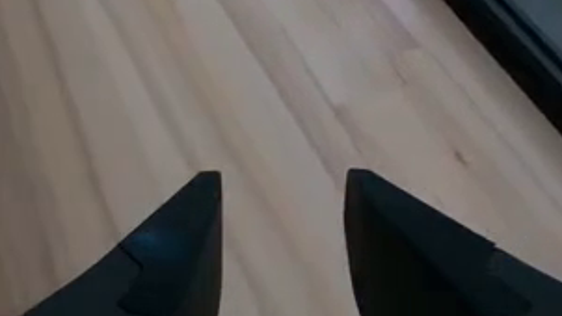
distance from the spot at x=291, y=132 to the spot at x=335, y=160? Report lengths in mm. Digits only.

23

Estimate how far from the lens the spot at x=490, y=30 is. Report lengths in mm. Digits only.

334

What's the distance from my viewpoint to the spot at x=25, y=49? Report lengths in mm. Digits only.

254

